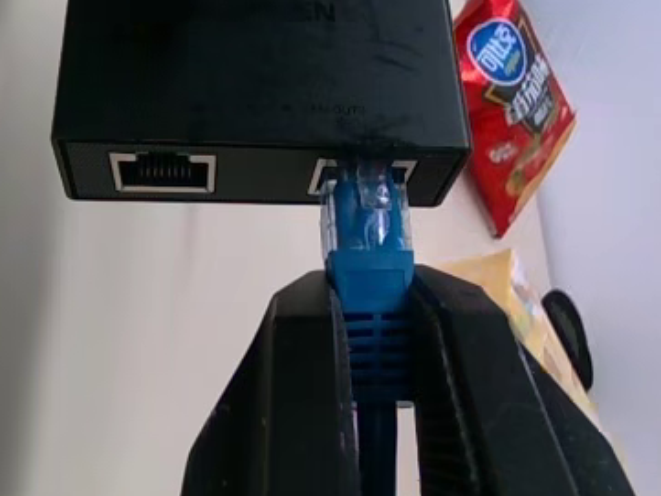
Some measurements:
small black box position in the image	(260, 44)
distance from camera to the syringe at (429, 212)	No syringe in this image
